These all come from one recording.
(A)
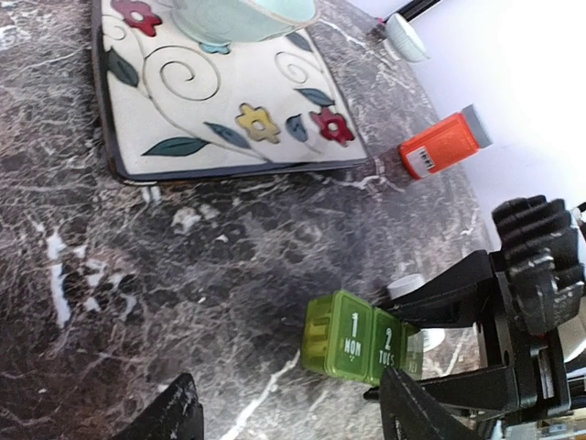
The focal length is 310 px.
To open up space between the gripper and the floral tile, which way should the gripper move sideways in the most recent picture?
right
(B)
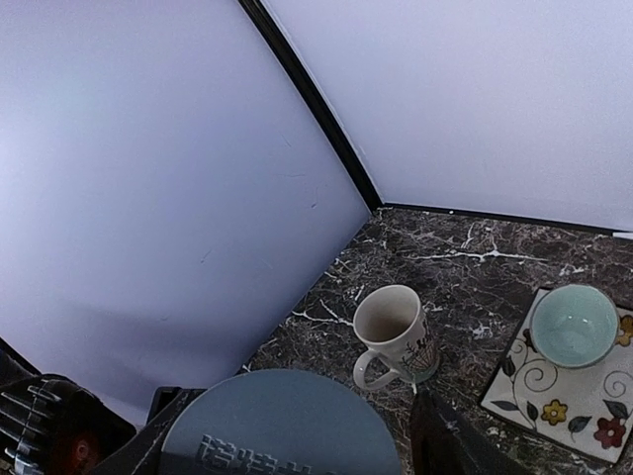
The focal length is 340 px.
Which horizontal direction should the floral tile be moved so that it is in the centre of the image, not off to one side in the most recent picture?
left
